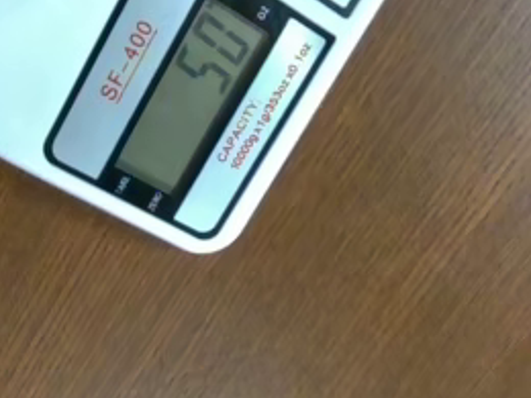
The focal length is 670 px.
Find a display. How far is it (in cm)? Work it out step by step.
Location: (225, 41)
Edge pixels: (141, 178), (240, 15)
Span in pixels = sqrt((240 - 141)^2 + (178 - 15)^2) = 191 px
True span: about 5.1 cm
Depth = focal length * true span / span in pixels = 670 * 5.1 / 191 = 17.9 cm
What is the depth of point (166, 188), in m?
0.189
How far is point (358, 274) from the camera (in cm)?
22.0
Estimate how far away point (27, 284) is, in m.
0.215
